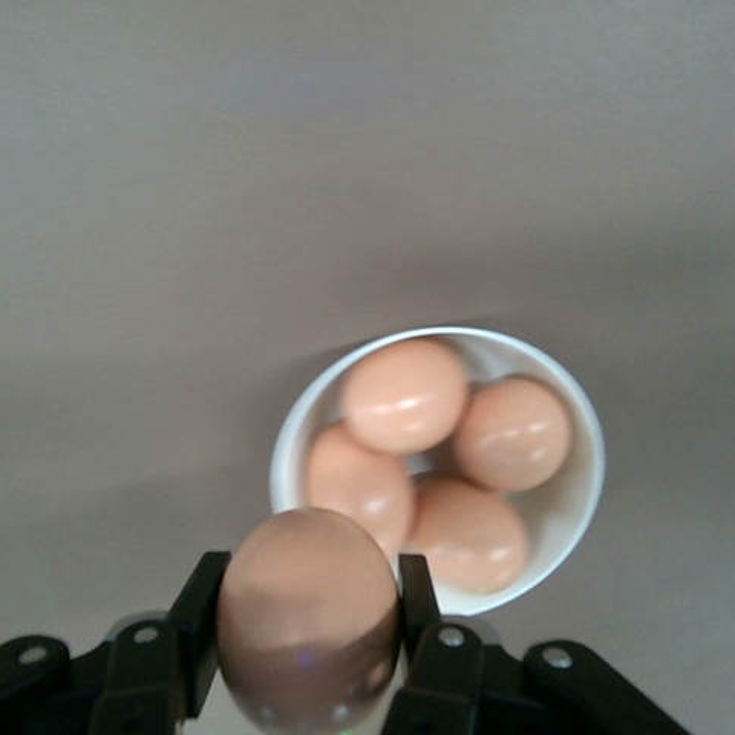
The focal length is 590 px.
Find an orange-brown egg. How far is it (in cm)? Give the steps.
Location: (513, 435)
Edges: (488, 488), (541, 382)
Apparent size = sqrt((541 - 488)**2 + (488 - 382)**2) = 119 px
Actual size ~ 4.4 cm
Depth = focal length * actual size / apparent size = 590 * 4.4 / 119 = 21.8 cm
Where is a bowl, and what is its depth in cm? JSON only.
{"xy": [558, 509], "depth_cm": 23.2}
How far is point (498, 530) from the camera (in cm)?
21.6
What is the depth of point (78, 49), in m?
0.212
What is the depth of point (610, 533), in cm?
27.9
